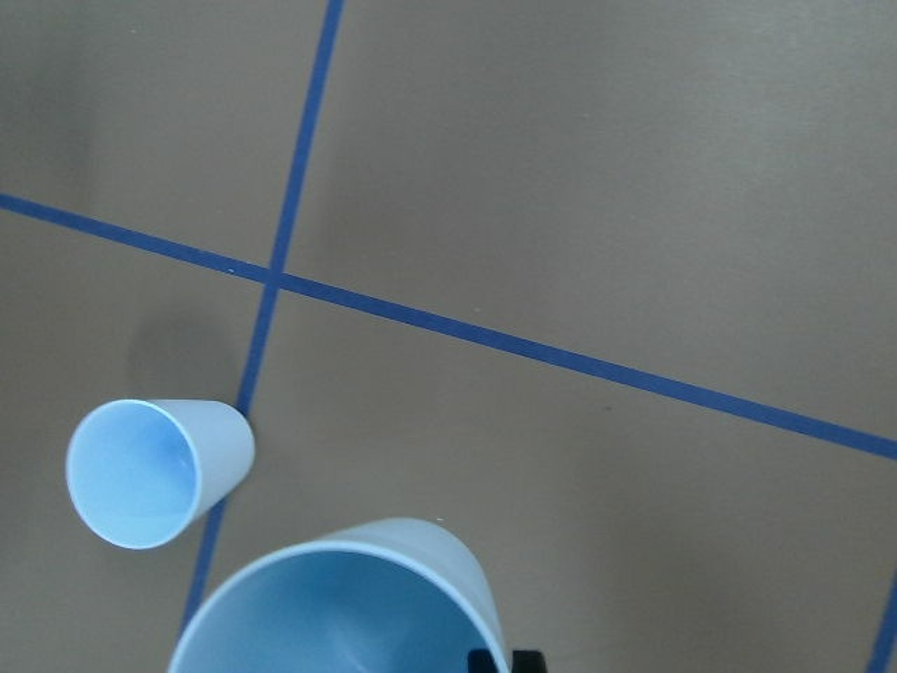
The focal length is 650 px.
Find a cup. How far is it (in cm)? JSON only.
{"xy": [150, 463], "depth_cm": 38.9}
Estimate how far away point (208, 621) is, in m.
0.169
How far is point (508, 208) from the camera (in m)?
0.381
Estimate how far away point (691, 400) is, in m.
0.367
